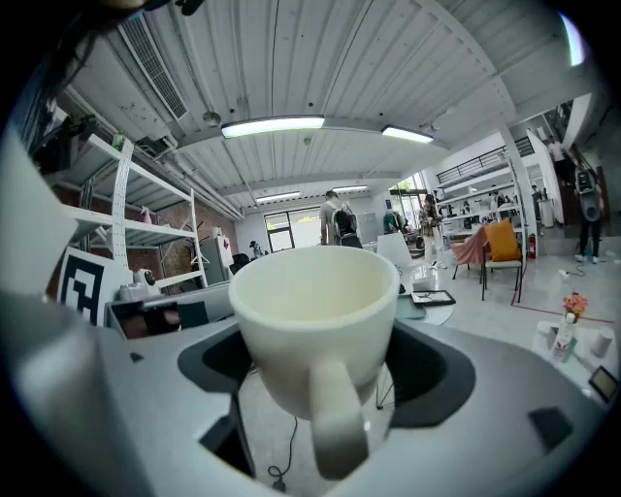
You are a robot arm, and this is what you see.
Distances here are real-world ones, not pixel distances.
Prompt: Distance, the point at x=262, y=142 to the point at x=202, y=225? Answer in a sentence.
Response: It comes to 2.09 m.

Prompt: Distance, the point at x=293, y=231 to the point at x=349, y=138? Answer in a sentence.
Response: It comes to 3.32 m.

Prompt: Distance, the point at x=239, y=207 to the point at x=192, y=191? Answer in a sentence.
Response: It comes to 3.42 m.

Prompt: Would you say the point at x=262, y=142 is behind the point at x=269, y=182, depth-wise, from the camera's view? Reply YES or NO.
Response: NO

Prompt: Estimate the distance between the camera and the point at x=349, y=138. Tell me briefly.
Response: Around 2.37 m.

Prompt: What's the z-distance of the point at x=293, y=231 from the camera? Tell me briefly.
Response: Close to 4.96 m.

Prompt: Give me the range from the camera to the point at x=202, y=225. Answer in a sentence.
Response: The depth is 2.66 m.

Prompt: Farther one, the point at x=239, y=207 or the point at x=192, y=191? Answer in a sentence.
Response: That's the point at x=239, y=207.

